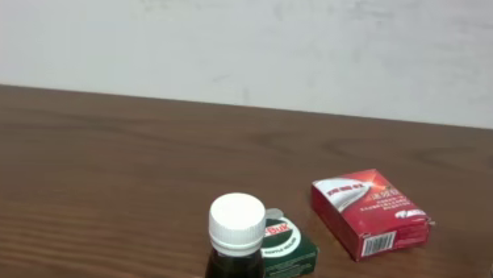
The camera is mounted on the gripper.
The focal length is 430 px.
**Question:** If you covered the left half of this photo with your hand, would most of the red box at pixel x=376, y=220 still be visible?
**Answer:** yes

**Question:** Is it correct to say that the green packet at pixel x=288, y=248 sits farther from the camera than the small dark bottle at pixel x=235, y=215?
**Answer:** yes

